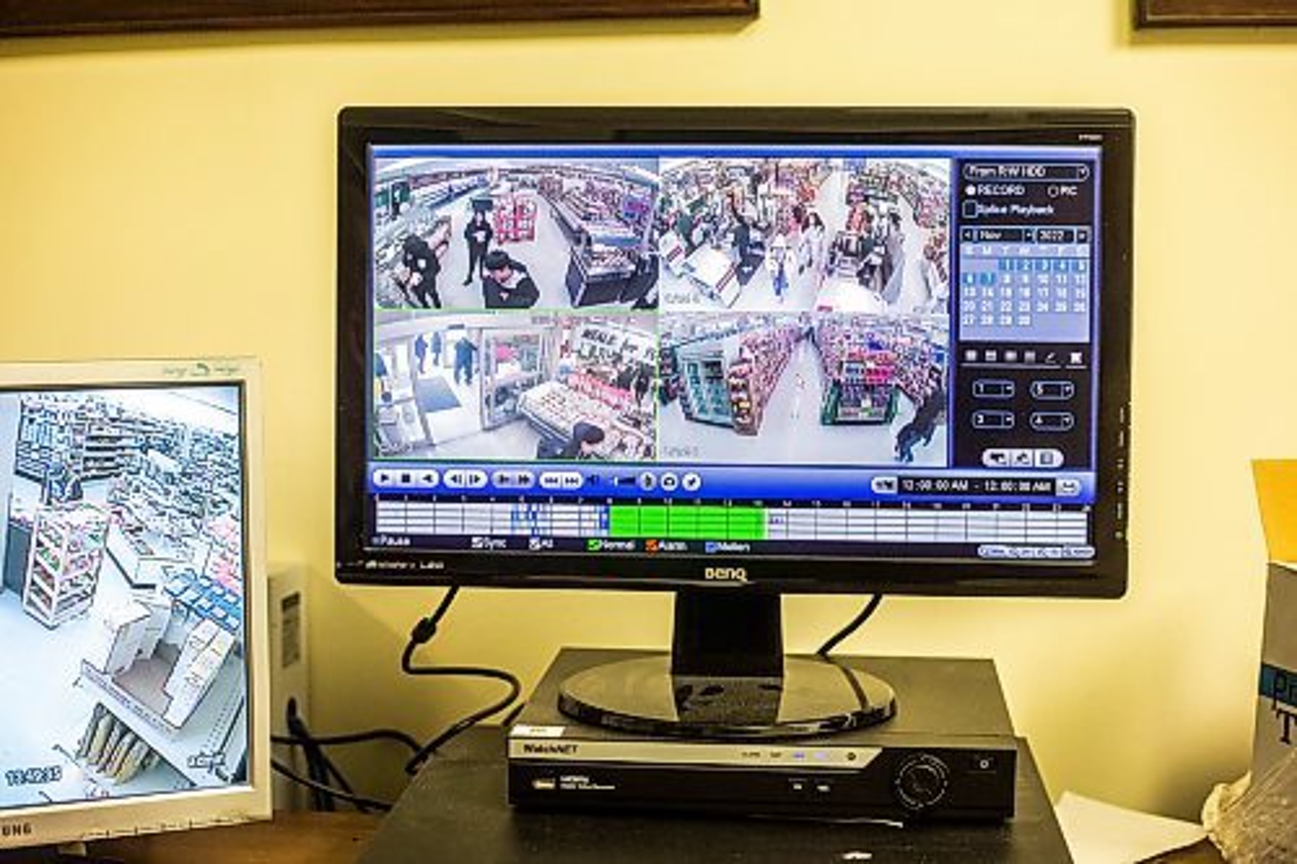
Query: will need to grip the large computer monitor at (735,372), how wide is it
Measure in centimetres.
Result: 50.5cm.
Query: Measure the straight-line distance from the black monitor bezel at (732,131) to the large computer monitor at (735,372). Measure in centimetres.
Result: 15.5cm.
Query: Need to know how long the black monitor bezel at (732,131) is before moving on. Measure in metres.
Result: 0.504m.
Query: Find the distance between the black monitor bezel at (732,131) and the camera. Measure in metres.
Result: 1.622m.
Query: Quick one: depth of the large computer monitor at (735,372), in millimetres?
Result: 1629mm.
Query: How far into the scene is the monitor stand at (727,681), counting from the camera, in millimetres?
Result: 1639mm.
